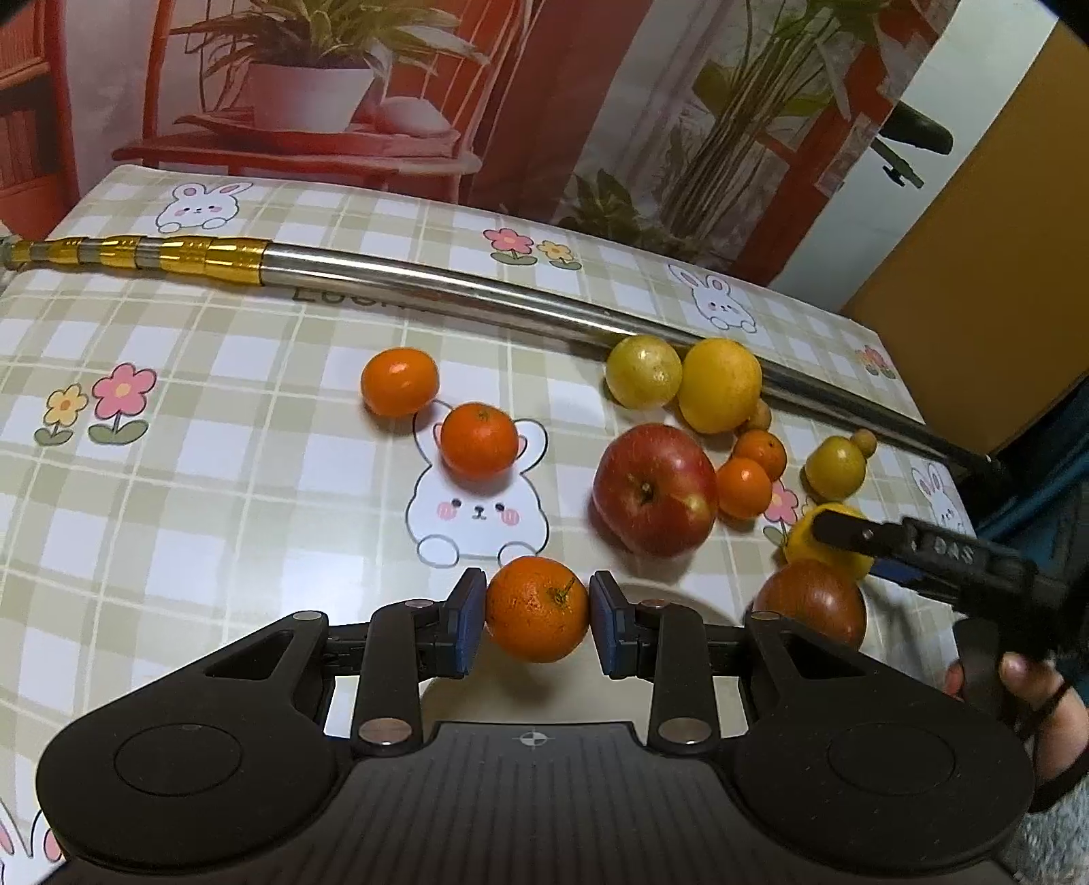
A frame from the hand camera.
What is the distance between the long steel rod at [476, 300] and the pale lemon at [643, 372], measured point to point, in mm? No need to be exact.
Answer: 105 mm
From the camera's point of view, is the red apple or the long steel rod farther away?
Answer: The long steel rod
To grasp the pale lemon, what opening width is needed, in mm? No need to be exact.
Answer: 46 mm
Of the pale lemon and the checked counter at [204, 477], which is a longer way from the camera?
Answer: The pale lemon
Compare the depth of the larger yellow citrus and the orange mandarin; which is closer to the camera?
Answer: The orange mandarin
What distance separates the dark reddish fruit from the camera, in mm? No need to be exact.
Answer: 212 mm
